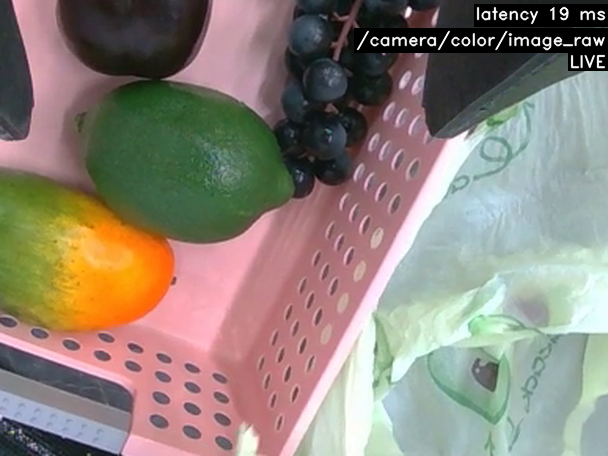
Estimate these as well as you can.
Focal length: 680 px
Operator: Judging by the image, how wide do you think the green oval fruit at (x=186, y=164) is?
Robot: 0.070 m
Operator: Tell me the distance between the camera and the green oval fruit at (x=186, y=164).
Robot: 0.257 m
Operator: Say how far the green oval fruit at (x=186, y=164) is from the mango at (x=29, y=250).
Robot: 0.074 m
